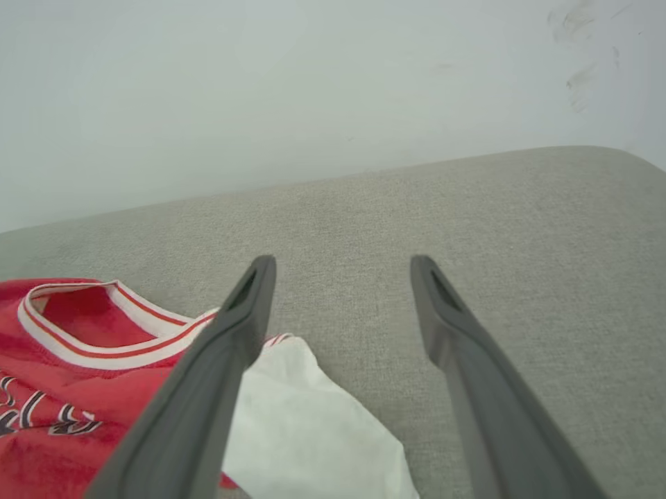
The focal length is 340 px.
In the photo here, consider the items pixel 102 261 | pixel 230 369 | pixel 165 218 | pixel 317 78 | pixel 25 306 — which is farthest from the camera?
pixel 317 78

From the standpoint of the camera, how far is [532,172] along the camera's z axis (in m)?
0.371

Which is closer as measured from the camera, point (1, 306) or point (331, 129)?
point (1, 306)

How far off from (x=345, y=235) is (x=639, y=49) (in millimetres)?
562

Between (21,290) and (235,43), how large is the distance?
43.1cm

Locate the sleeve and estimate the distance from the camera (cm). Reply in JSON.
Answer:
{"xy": [305, 423], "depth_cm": 18.5}

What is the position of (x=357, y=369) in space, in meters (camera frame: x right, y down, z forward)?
(0.016, 0.079, 0.222)

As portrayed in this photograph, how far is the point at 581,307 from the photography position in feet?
0.758

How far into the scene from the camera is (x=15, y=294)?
10.43 inches

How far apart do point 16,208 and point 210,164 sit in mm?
471

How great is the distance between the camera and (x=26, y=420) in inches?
8.44

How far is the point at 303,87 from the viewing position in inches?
21.22

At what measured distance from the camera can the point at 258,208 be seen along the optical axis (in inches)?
16.08

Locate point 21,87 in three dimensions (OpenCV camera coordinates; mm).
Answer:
(-529, -275, 551)

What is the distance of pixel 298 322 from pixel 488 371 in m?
0.199

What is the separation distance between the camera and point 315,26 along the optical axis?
1.594 ft

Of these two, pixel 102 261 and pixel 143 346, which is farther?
pixel 102 261

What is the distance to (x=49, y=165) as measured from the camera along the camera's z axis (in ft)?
2.120
